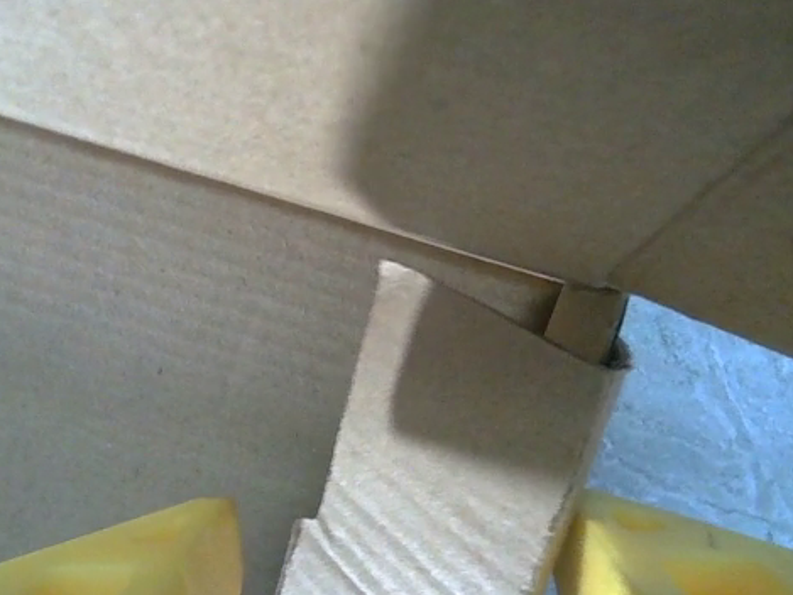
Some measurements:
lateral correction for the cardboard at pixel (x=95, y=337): Left
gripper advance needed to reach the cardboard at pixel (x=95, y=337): 4.6 centimeters
